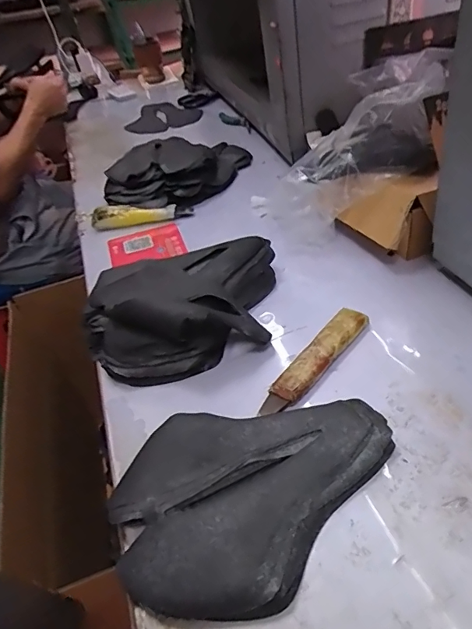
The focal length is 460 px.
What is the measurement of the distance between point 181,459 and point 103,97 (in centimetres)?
140.7

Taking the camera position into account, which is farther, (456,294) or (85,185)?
(85,185)

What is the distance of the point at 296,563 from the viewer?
1.117 ft

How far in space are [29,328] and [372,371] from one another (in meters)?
1.04

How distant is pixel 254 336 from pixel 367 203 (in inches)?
11.41

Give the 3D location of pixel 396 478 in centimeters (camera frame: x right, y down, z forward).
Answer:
(14.6, 15.0, 39.3)

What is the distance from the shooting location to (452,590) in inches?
12.31

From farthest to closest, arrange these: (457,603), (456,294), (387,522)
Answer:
(456,294), (387,522), (457,603)

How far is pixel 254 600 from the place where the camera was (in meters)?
0.32

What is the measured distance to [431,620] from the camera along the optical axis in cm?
30.1

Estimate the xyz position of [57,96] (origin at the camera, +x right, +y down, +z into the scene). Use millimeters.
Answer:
(-470, -576, 1354)

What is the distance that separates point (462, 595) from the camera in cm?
30.9

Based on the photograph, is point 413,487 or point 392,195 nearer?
point 413,487

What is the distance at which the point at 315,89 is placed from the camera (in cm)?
86.6

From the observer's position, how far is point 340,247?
0.70m

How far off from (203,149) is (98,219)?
0.24m

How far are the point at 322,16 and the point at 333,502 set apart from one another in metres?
0.77

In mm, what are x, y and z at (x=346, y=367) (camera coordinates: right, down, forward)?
(129, 63, 514)

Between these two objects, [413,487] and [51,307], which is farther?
[51,307]

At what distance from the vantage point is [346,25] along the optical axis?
81.0 cm

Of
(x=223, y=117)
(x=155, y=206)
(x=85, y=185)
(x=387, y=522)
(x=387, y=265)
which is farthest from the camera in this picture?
(x=223, y=117)

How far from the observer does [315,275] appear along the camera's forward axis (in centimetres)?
68.8

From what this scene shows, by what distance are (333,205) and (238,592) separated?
562 mm
